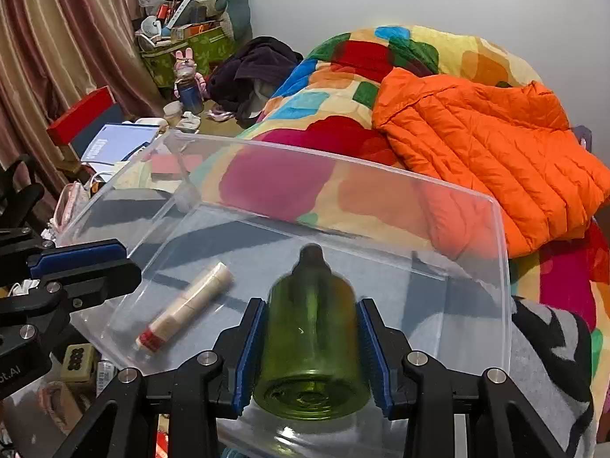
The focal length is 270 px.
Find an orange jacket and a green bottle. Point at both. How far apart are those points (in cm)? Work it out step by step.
Orange jacket: pixel (490, 145), depth: about 32.0 cm
Green bottle: pixel (309, 340), depth: about 9.4 cm
Offset in the image plane: about 32.3 cm
Depth offset = 32.0 - 9.4 = 22.6 cm
Total distance = sqrt(offset in the image plane^2 + depth offset^2) = sqrt(32.3^2 + 22.6^2) = 39.4 cm
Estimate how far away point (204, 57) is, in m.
1.225
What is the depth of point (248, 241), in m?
0.216
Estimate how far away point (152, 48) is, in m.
1.194
